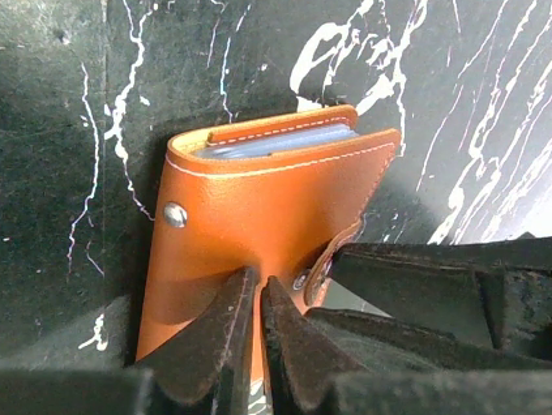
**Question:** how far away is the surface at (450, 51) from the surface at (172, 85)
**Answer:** It comes to 117 millimetres.

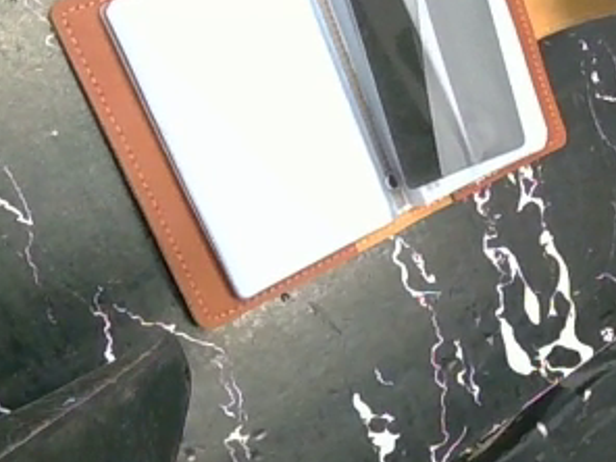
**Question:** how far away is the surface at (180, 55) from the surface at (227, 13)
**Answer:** It comes to 20 millimetres.

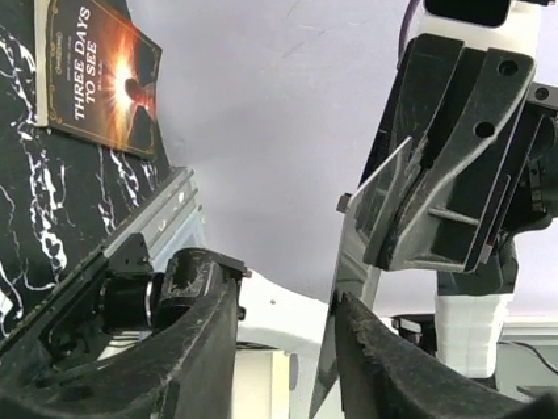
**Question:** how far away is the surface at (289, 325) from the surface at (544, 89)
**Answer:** It comes to 336 millimetres.

